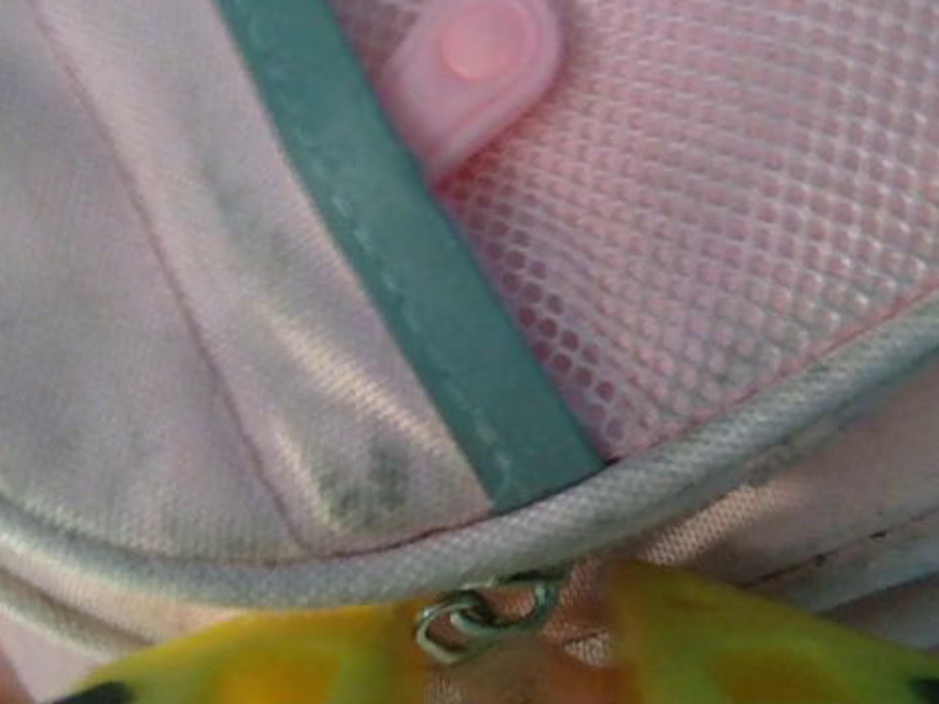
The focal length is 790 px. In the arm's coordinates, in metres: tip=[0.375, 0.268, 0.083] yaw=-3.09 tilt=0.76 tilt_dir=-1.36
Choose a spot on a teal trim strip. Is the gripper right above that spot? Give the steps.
Teal trim strip: pixel (362, 202)
Spot straight below the gripper: (515, 600)
Offset right in the picture ~ -0.007 m
Offset up in the picture ~ 0.034 m
Picture right, in the arm's axes = (cos(yaw), sin(yaw)) = (cos(-3.09), sin(-3.09)) = (-0.999, -0.052)
Picture up, in the arm's axes = (-sin(yaw), cos(yaw)) = (0.052, -0.999)
Move = offset right * picture right + offset up * picture up = -0.007 * (-0.999, -0.052) + 0.034 * (0.052, -0.999) = (0.009, -0.034) m
New position = tip + move = (0.375, 0.268) + (0.009, -0.034) = (0.384, 0.234) m
Length of the move = sqrt(0.009**2 + (-0.034)**2) = 0.035 m
Lined up (within 0.02 m)? 0.035 >= 0.02, so no
